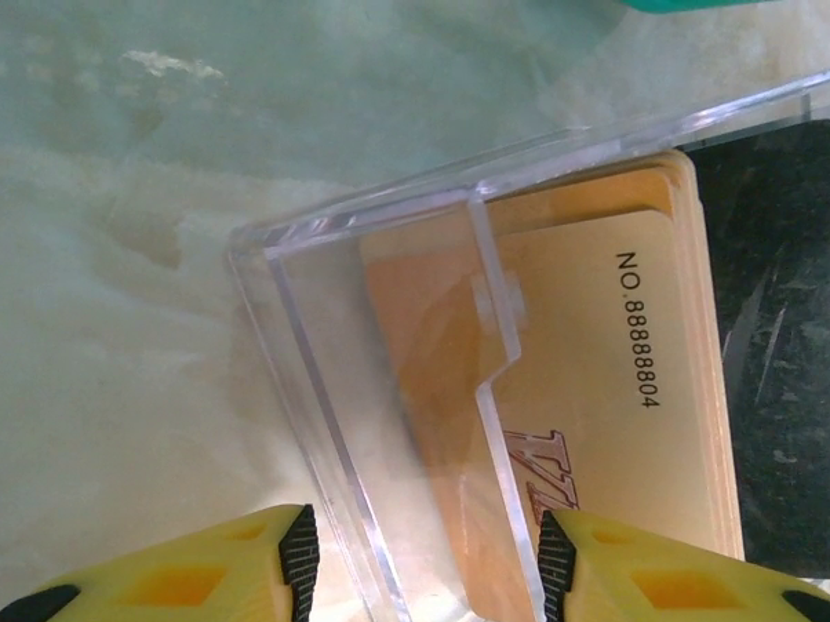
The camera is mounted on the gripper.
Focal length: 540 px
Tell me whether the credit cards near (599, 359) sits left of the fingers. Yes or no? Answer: No.
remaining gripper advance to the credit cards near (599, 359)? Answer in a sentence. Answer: Looking down the gripper's axis, the fingertips are behind the credit cards near (599, 359) by 0.006 m.
